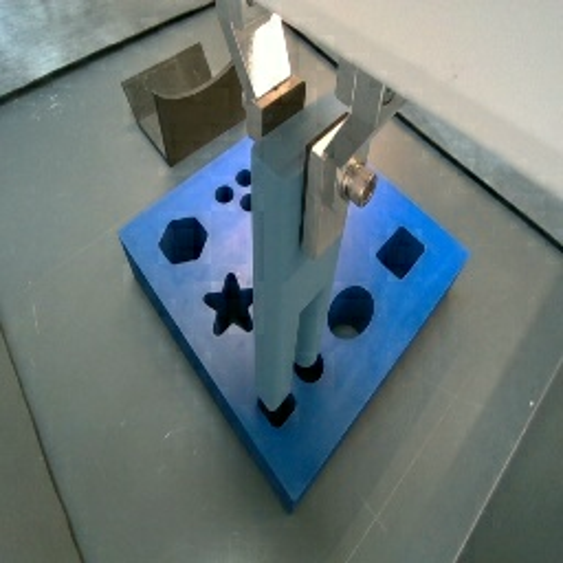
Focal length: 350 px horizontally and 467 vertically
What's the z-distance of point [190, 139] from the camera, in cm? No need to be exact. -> Roughly 42 centimeters
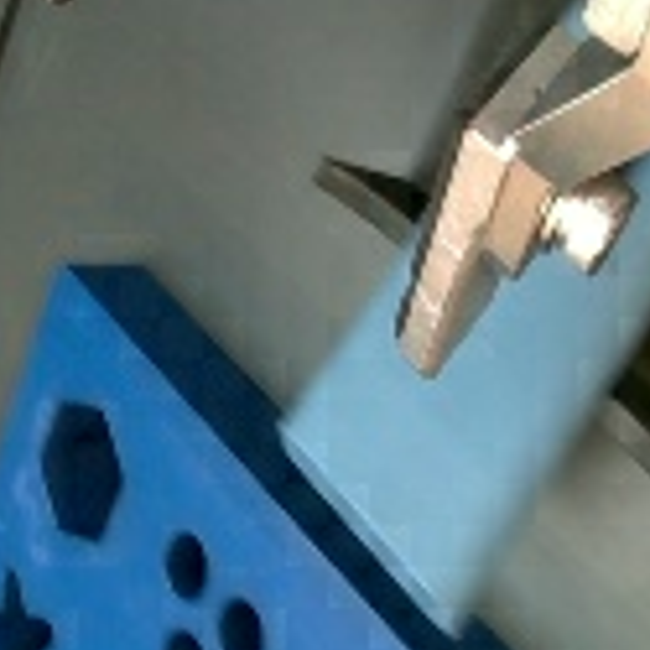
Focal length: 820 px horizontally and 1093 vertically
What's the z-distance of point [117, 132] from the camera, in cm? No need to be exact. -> Roughly 36 centimeters
